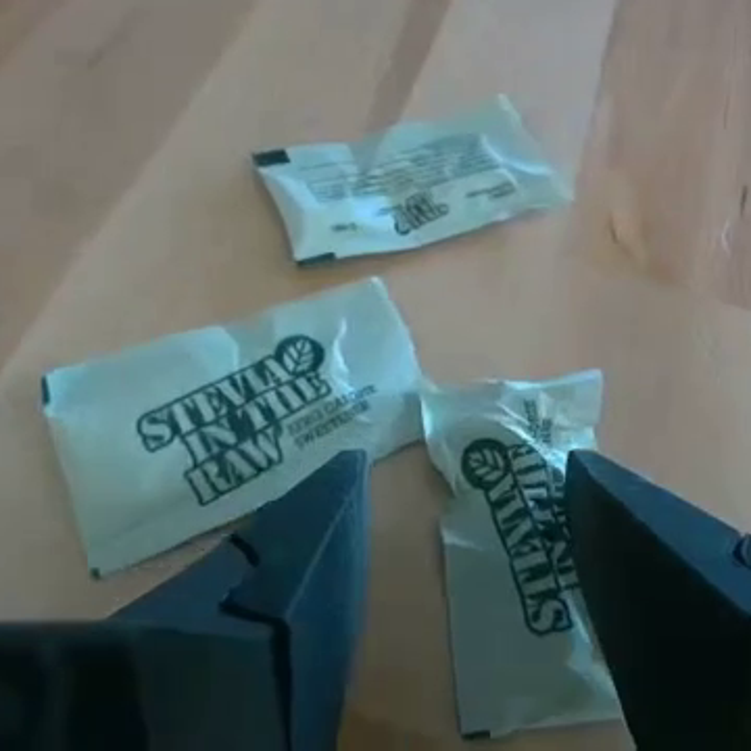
(1) The packet at column 382, row 195 sideways from the fingers: how far (cm)? Answer in JSON. Positive means right.
Solution: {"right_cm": -1.8}
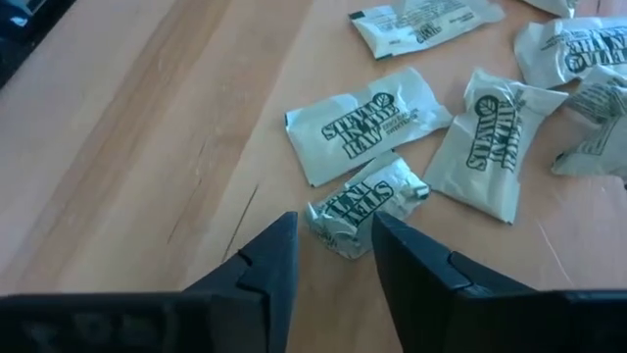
(2) The top packet at column 402, row 28 sideways from the fingers: how far (cm)? Answer in JSON. Count right as positive.
Solution: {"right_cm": 3.1}
